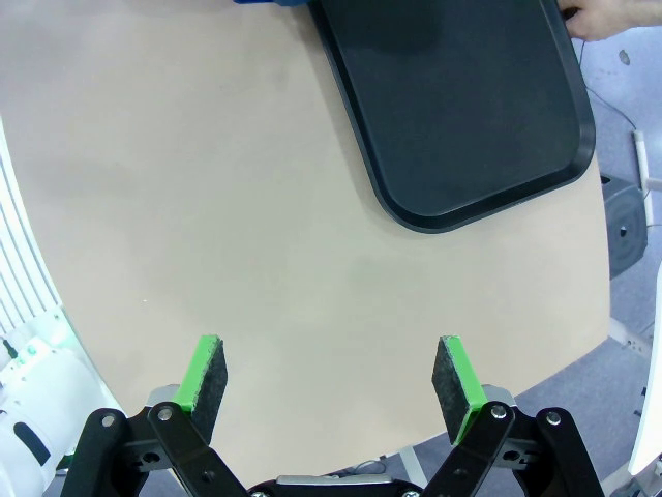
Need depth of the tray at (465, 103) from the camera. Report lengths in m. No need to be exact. 0.31 metres.
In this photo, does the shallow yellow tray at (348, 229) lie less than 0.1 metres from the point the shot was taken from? I can't find the shallow yellow tray in this picture.
